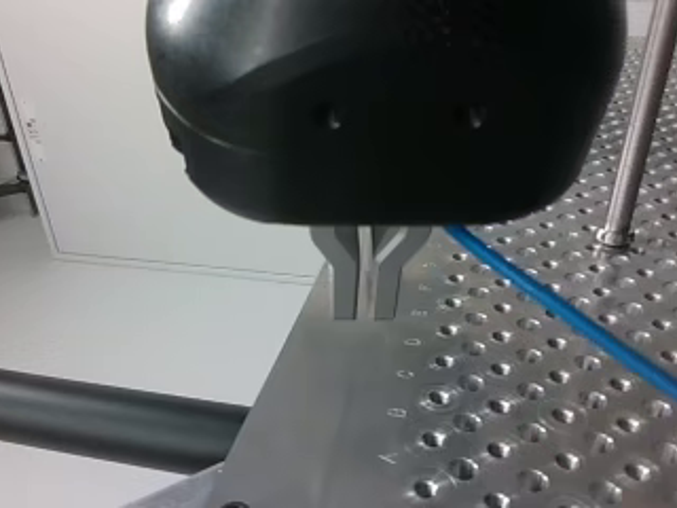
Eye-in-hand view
Q1. Do you think pixel (320, 411) or pixel (51, 45) is closer to the camera?
A1. pixel (320, 411)

Q2. Is distance camera to pixel (326, 401) smaller than 17 inches?
A2. Yes.

Q3. How far is pixel (430, 320) from where the picture was taken? Report lengths in inches.
A3. 10.3

Q4. Which of these is closer to the viewer: pixel (136, 278) or pixel (79, 28)?
A4. pixel (79, 28)

Q5. What's the as-the-crow-flies distance from pixel (320, 411) to pixel (136, 278)? Report lengths in inches.
A5. 56.7

Q6. Is pixel (102, 451) at less than 14 inches from the camera?
A6. Yes.

Q7. Give an estimate of the distance between pixel (102, 451) and pixel (79, 28). Report lengths in inches.
A7. 50.6

Q8. For the log: distance between pixel (51, 45) and pixel (430, 320)? Report lengths in inches.
A8. 53.7

